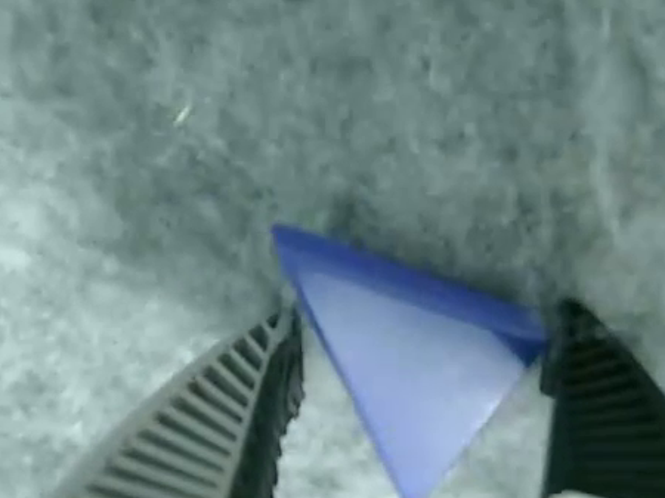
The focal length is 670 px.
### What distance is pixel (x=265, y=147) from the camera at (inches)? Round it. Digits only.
4

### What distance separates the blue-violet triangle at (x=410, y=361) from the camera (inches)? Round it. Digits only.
4

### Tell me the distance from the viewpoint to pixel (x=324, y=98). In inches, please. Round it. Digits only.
4

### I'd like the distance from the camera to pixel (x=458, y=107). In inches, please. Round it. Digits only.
4

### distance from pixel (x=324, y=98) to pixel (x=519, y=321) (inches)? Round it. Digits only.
2

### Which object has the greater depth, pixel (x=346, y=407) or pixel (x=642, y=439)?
pixel (x=346, y=407)

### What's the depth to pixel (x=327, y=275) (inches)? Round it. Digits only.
4

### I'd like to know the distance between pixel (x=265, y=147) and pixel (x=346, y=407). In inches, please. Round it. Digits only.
2

